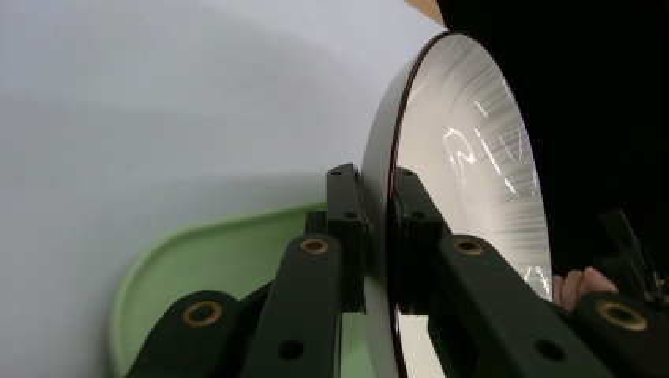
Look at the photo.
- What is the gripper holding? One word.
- Bowl
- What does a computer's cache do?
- It keeps frequently used data close at hand so it can be accessed faster.
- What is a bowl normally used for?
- Holding food
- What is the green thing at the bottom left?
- A green tray or plate
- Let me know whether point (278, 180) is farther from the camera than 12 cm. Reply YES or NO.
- YES
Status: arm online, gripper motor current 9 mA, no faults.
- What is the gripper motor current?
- 9 mA
